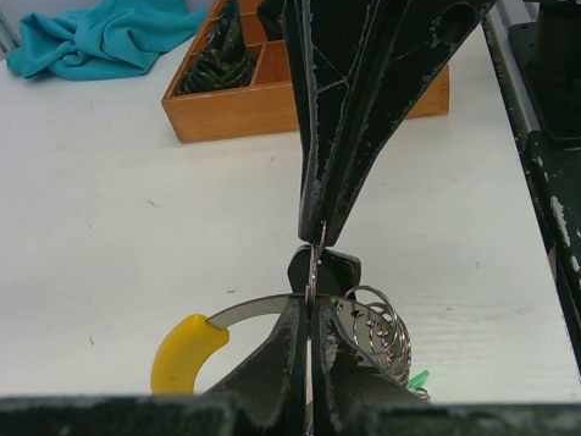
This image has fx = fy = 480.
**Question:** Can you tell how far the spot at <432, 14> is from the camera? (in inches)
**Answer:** I'd say 3.9 inches.

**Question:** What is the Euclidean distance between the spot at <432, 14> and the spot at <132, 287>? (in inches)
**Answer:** approx 12.3 inches

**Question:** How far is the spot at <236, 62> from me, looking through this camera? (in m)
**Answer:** About 0.455 metres.

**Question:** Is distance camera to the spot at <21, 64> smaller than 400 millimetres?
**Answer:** no

